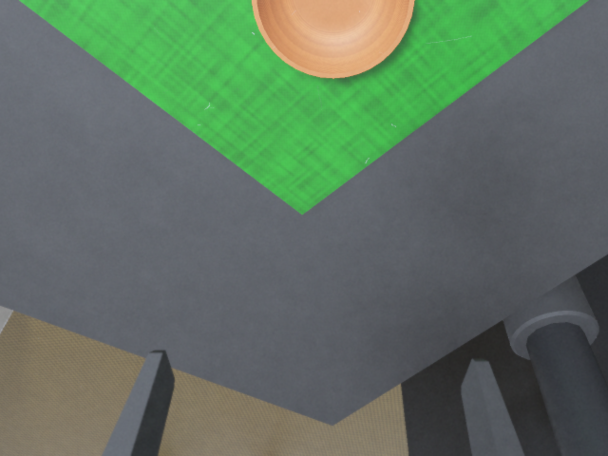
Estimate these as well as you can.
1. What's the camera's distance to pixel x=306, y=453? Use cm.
266.1 centimetres.
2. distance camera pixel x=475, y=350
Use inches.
The camera is 30.1 inches from pixel x=475, y=350.
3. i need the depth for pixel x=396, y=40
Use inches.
12.4 inches.
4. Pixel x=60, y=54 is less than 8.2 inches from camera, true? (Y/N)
N
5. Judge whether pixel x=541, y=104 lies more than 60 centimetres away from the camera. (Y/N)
N
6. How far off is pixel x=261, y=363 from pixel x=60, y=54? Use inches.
Looks like 15.6 inches.
